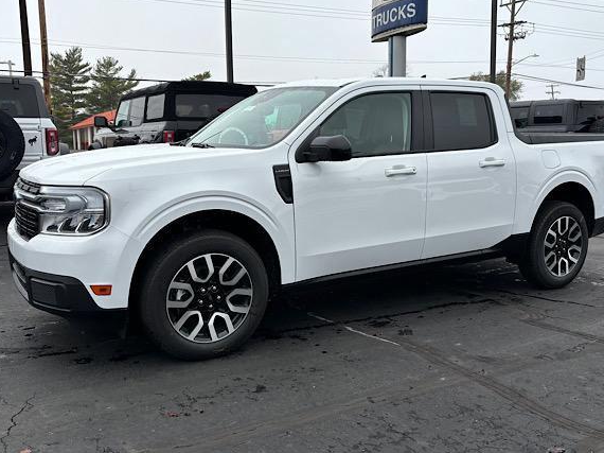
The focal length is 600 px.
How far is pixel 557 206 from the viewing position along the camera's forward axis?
17.5 ft

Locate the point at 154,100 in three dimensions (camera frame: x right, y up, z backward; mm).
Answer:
(-2573, 2198, -10417)

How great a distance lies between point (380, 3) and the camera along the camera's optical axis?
48.8 feet

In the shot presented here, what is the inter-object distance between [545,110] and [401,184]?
12.3 meters

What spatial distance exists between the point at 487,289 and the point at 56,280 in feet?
12.6

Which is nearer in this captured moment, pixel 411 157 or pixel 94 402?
pixel 94 402

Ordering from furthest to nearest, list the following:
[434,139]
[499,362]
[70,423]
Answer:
[434,139] > [499,362] > [70,423]

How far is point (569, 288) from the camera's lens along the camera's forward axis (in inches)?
223

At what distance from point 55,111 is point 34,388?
7795 cm

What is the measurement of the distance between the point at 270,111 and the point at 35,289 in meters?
2.07

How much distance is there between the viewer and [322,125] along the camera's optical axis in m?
4.15

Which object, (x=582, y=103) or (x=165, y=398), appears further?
(x=582, y=103)

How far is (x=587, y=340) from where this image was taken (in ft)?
13.9

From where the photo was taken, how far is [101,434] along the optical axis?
9.64 feet

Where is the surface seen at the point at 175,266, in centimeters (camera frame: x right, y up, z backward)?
(-76, -24, -361)

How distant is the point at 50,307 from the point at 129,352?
0.69m

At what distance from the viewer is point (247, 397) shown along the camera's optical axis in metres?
3.33

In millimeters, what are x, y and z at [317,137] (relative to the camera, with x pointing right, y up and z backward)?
(105, 606, -4051)

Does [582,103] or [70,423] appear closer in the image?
[70,423]

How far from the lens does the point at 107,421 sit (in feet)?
10.1

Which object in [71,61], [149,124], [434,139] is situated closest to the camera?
[434,139]

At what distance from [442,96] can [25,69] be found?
1821cm

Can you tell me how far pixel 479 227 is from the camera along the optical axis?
4.86 m
